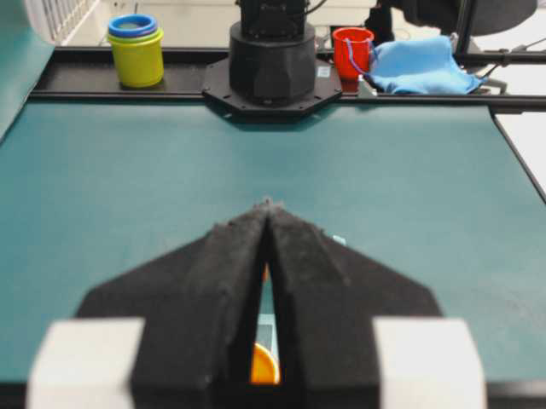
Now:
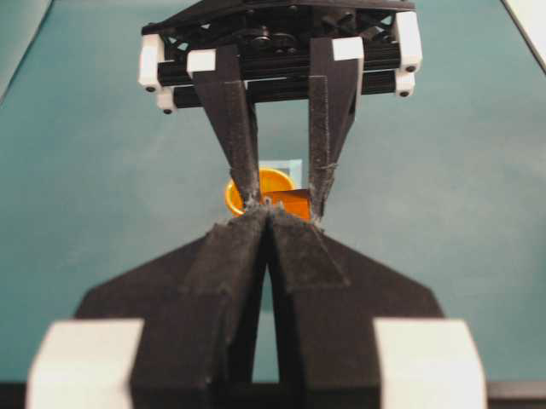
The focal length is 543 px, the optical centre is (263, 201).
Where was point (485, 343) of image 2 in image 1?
out of view
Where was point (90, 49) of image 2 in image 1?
[60, 160]
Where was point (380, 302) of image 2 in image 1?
on the gripper
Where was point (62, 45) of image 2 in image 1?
[29, 153]
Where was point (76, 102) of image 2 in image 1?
[32, 225]
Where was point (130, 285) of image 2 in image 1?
on the gripper
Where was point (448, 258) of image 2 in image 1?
out of view
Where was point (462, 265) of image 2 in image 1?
out of view
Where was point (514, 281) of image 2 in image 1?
out of view
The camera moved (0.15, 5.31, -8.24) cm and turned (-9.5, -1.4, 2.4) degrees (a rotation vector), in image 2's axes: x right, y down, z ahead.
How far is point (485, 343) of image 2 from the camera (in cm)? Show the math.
In image 1: out of view, so can't triangulate
Depth by eye ~ 32.7 cm
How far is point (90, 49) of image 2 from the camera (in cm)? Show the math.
In image 1: (60, 160)
Lens distortion: small
Corrected for the turn = (60, 160) rotated by (9.5, 1.4, -2.4) degrees = (67, 77)
Parallax in y = 77 - 49 = 28 px
Pixels from centre = 77 - 201 = -124 px
Depth = (focal length * move down - pixels from centre * move ahead) / parallax = (543 * 5.31 - (-124) * (-8.24)) / 28 = (2883.33 - 1021.76) / 28 = 1861.57 / 28 = 66.5 cm
